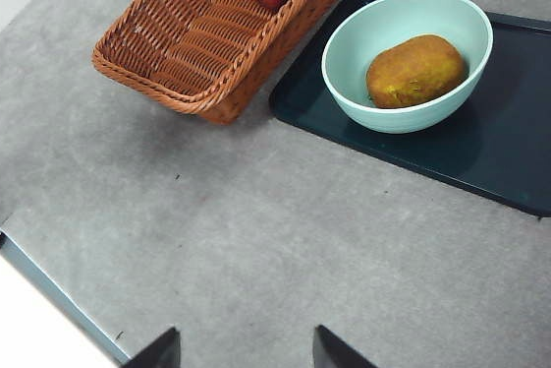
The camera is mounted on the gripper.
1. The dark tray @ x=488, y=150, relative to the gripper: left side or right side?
For the dark tray @ x=488, y=150, it's right.
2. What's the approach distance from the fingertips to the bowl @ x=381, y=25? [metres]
0.303 metres more.
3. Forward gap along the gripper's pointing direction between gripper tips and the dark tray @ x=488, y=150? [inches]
The dark tray @ x=488, y=150: 8.9 inches.
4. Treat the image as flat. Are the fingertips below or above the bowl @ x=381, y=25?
In the image, the fingertips are below the bowl @ x=381, y=25.
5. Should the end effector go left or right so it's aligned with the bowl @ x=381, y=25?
Right!
